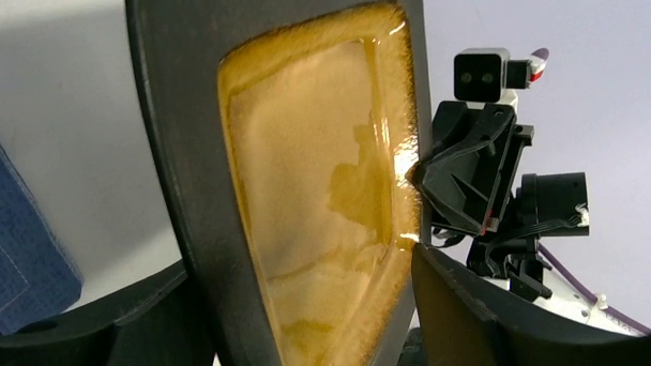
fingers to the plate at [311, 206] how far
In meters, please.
0.017 meters.

